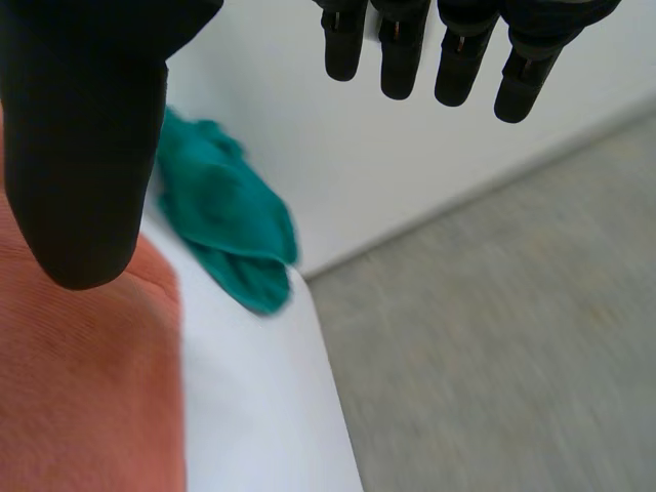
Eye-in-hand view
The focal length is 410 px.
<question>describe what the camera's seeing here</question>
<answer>Black gripper fingers hang over a white surface with an orange cloth and a crumpled green cloth on it, next to a grey floor.</answer>
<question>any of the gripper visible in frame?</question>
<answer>Yes, black fingers at the top.</answer>
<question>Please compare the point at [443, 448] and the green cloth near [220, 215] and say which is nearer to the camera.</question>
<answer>The green cloth near [220, 215]</answer>
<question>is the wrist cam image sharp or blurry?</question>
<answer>It's blurry, with the cloths and floor out of focus.</answer>
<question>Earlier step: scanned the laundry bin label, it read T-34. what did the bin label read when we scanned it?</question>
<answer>The bin label read T-34.</answer>
